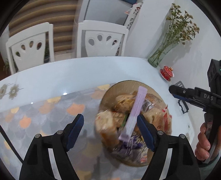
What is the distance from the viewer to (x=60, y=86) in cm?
27.0

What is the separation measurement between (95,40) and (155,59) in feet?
1.482

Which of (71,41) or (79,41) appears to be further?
(71,41)

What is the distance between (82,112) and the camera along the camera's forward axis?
243 millimetres

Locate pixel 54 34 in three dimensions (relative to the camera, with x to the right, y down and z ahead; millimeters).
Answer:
(-909, -959, 928)

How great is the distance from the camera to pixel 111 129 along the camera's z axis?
13.5 cm

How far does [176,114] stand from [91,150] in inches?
19.21

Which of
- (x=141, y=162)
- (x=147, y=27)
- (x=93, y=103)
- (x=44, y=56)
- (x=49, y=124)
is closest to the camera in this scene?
(x=141, y=162)

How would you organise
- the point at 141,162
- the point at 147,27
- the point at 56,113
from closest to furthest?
the point at 141,162 < the point at 56,113 < the point at 147,27

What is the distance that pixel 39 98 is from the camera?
0.219 meters

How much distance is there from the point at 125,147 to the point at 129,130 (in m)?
0.039

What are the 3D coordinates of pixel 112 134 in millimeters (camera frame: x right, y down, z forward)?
(6, 75, 138)

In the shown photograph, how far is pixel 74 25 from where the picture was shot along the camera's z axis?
80.9 cm

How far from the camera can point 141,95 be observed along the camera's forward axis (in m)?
0.196

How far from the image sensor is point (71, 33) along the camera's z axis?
3.546ft

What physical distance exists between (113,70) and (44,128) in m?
0.374

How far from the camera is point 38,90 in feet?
0.761

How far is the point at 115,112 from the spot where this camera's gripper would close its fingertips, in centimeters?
8.1

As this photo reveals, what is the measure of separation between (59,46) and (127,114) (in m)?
1.602

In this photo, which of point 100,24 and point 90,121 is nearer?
point 90,121

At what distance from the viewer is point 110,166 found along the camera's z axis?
176 mm

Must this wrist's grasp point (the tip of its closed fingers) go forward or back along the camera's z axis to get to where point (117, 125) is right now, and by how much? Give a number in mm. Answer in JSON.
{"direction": "forward", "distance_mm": 55}

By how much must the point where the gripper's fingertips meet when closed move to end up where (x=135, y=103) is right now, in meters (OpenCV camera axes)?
(0.060, -0.011, 0.057)

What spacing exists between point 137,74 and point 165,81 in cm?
28.0

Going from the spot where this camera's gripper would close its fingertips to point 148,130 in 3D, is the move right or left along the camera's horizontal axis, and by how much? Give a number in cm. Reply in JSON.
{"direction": "right", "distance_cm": 3.9}

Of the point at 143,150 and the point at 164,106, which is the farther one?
the point at 164,106

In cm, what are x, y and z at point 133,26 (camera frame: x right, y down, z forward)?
(19.7, -53.3, 51.3)
